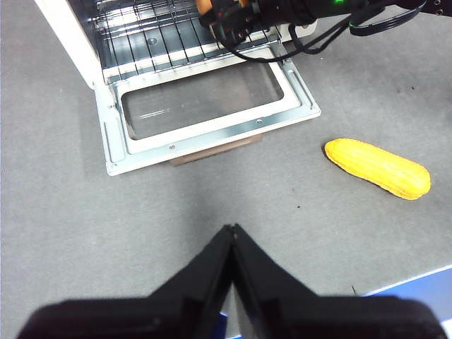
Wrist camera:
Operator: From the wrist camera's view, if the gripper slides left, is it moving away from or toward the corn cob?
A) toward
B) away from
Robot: B
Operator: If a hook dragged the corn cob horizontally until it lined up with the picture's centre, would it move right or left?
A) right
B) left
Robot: B
